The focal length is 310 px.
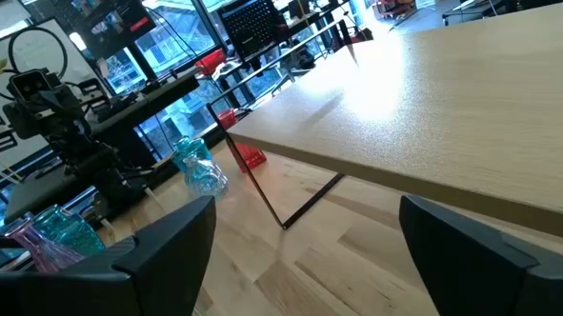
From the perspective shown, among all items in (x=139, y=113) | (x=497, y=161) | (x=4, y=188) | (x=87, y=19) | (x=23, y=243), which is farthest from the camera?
(x=4, y=188)

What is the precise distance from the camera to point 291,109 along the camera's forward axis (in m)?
0.29

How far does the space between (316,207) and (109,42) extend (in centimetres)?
128.3

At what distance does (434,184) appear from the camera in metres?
0.13

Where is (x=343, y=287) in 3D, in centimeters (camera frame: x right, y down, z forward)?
(5.6, 11.8, 28.1)

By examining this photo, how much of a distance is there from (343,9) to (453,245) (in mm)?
3797

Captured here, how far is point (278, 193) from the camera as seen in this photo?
464mm

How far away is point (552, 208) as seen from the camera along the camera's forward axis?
0.327 feet

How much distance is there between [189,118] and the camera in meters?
3.25

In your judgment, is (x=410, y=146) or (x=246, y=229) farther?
(x=246, y=229)

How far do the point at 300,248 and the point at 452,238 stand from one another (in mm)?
280

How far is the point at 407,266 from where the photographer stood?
0.27 m

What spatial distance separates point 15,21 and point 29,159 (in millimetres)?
1353

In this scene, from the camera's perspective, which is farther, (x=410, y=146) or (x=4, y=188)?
(x=4, y=188)

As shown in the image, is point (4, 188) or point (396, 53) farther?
point (4, 188)

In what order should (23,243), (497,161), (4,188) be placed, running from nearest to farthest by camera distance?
(497,161), (23,243), (4,188)

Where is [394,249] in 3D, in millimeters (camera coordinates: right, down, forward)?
(106, 86, 290)

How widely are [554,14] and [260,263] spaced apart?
1.107 feet

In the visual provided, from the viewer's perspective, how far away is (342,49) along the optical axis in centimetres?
38.3

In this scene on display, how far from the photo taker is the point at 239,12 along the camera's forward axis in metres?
2.30

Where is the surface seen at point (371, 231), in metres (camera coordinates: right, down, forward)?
(0.094, 0.077, 0.321)

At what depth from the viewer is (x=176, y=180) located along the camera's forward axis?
2.330ft

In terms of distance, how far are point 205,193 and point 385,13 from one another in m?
5.09
